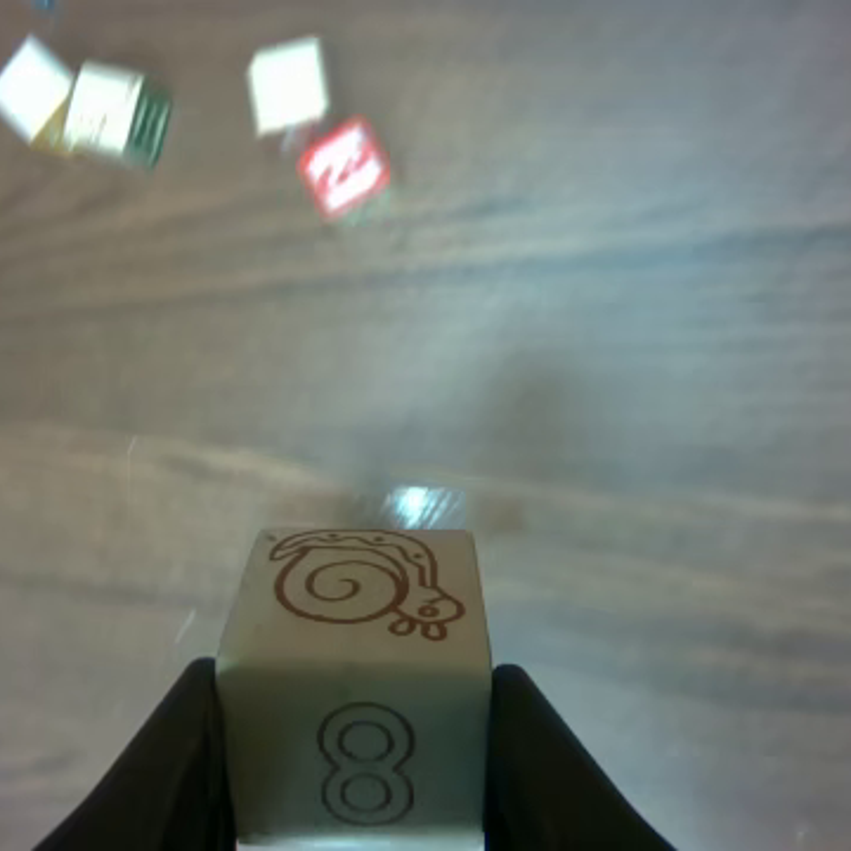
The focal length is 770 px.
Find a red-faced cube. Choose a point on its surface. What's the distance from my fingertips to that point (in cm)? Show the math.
Where the fingertips would meet: pixel (381, 704), depth: about 9.5 cm
Red-faced cube: pixel (346, 173), depth: about 31.4 cm
Ahead = object depth - fingertip depth = 31.4 - 9.5 = 21.9 cm
Right of the fingertips: about -1.5 cm
Down from the fingertips: about -13.7 cm
Total distance = sqrt(ahead^2 + right^2 + down^2) = sqrt(21.9^2 + (-1.5)^2 + (-13.7)^2) = 25.9 cm
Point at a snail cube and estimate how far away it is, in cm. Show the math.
Location: (355, 639)
Edges: (218, 684), (487, 691)
Apparent size = sqrt((487 - 218)^2 + (691 - 684)^2) = 269 px
Actual size: about 2.9 cm
Depth = focal length * actual size / apparent size = 770 * 2.9 / 269 = 8.3 cm
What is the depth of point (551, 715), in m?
0.08
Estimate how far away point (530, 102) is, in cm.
33.0
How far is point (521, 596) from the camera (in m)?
0.34
